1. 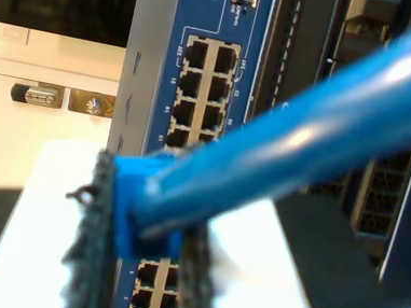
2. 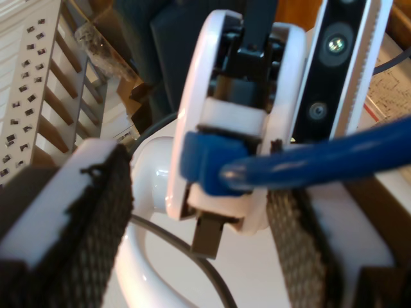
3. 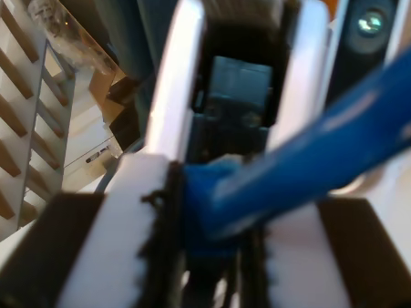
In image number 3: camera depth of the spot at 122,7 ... 214.6 cm.
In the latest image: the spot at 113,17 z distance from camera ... 219.6 cm.
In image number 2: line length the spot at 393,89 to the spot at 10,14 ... 334.1 cm.
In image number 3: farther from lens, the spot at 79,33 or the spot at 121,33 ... The spot at 79,33.
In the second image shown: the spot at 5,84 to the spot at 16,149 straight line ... 68.1 cm.
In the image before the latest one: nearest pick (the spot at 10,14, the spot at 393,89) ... The spot at 393,89.
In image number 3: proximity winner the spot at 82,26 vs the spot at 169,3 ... The spot at 169,3.
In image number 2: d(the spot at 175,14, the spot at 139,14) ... 18.8 cm.
